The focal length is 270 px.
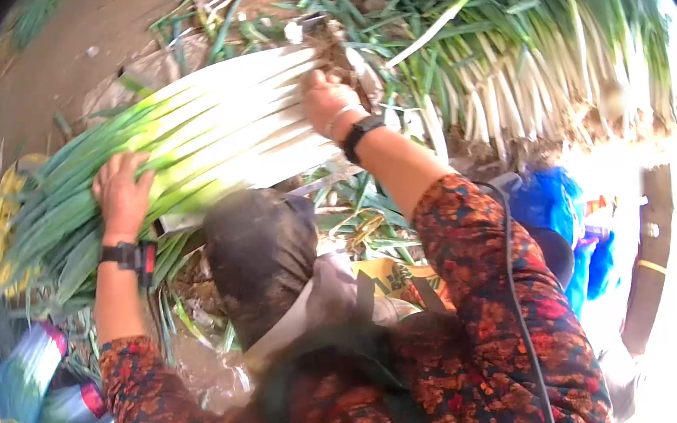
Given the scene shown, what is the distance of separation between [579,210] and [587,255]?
0.152 meters

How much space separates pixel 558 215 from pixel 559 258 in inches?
12.91

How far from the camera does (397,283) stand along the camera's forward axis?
0.519 meters

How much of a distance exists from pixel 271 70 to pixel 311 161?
185mm

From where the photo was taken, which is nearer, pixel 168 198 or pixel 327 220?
pixel 168 198

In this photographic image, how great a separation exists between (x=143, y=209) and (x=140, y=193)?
0.078 feet

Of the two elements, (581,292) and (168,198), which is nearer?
(168,198)

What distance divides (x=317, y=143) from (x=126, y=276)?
360 mm

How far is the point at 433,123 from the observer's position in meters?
0.726

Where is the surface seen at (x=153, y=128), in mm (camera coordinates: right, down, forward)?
(-299, -142, 340)

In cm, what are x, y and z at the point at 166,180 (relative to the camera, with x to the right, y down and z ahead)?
(-27.0, -5.5, 35.2)

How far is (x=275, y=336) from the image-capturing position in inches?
11.53

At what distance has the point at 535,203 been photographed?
2.093ft

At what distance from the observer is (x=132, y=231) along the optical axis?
0.279 meters

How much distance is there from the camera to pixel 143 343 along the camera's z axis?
22.8 centimetres

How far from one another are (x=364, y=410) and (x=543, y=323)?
0.478 ft

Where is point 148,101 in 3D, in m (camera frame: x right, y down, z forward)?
(-0.336, -0.205, 0.352)

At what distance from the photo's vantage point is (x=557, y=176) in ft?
1.978

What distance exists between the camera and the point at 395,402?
178 mm

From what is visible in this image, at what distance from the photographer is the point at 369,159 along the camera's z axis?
323mm
